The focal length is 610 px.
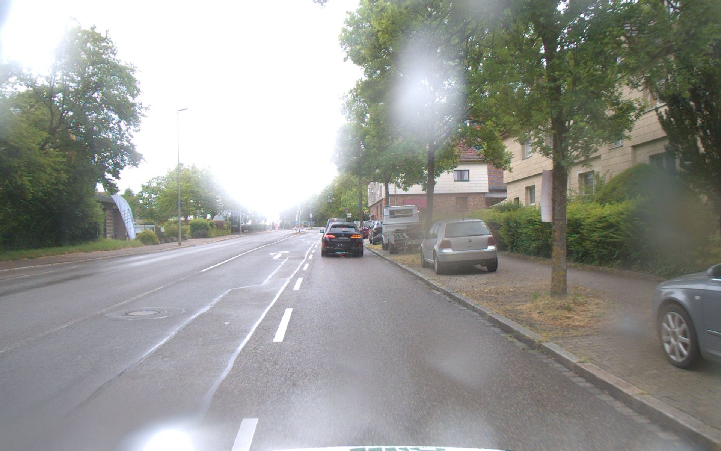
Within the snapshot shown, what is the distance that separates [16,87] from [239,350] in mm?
26943

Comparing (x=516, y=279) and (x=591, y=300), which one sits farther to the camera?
(x=516, y=279)

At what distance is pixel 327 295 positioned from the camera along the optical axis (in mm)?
12503

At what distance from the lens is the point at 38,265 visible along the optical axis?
2787cm

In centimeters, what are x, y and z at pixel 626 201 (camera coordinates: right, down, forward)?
(607, -45, 1412)

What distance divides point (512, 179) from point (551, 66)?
93.4ft

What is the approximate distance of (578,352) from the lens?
678 centimetres

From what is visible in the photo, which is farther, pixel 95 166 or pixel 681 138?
pixel 95 166

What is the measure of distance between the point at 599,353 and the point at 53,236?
3840cm

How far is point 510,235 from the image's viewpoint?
22663 mm

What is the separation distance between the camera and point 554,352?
23.3 ft

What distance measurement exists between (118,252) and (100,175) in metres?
5.69

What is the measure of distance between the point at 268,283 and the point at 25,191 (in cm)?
1934

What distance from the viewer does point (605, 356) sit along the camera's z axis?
6558 millimetres

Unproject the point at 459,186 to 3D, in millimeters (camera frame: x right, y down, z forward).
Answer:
(9136, -3324, 59234)

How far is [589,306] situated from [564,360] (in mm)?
3242

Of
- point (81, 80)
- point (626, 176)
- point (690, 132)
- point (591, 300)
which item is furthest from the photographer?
point (81, 80)

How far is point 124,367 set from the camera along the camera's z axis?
249 inches

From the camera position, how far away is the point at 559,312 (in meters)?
9.35

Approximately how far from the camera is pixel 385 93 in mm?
23658

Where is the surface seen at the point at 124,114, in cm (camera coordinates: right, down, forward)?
(-1379, -586, 3461)

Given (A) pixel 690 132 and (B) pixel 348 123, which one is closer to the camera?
(A) pixel 690 132

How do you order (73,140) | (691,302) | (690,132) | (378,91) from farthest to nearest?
(73,140) > (378,91) > (690,132) > (691,302)
